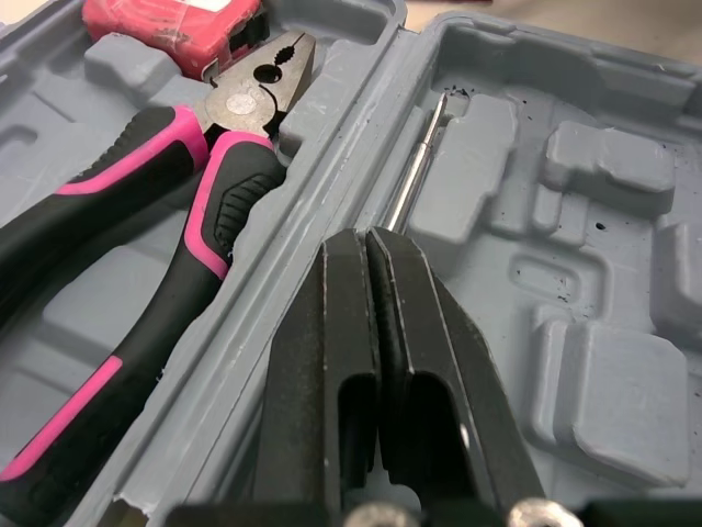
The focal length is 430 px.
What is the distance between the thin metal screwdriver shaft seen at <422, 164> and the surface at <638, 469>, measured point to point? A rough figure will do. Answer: Roughly 87 mm
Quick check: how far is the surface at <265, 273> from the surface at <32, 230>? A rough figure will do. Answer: Roughly 60 mm
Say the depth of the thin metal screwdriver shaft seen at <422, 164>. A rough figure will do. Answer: Roughly 124 mm
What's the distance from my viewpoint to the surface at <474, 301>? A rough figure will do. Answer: Roughly 110 mm
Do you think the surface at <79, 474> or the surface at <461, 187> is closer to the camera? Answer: The surface at <79, 474>
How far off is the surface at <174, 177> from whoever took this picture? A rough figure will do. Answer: Roughly 120 mm
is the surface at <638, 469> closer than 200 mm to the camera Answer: Yes
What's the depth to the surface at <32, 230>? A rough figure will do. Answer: Roughly 103 mm
